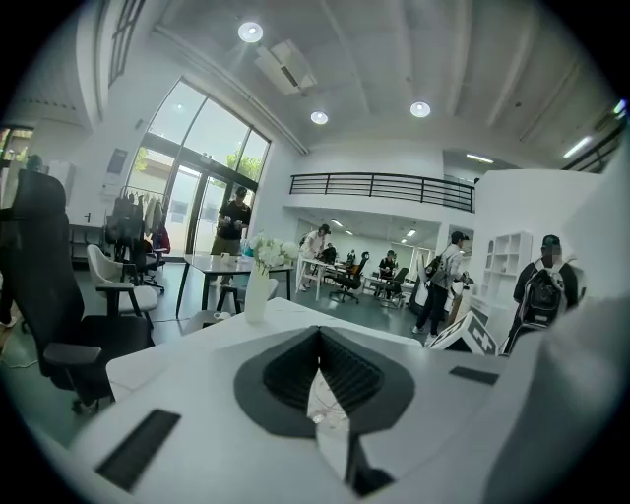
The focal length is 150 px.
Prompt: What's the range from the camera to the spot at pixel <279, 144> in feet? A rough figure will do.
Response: 15 ft

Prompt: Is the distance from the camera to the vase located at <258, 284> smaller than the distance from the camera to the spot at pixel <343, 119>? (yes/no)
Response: Yes

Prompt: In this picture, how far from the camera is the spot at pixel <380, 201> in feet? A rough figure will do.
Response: 13 ft

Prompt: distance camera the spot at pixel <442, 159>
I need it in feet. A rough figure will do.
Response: 10 ft

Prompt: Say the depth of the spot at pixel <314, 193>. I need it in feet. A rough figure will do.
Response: 16 ft

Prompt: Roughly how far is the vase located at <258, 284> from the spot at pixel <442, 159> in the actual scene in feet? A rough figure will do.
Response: 18 ft

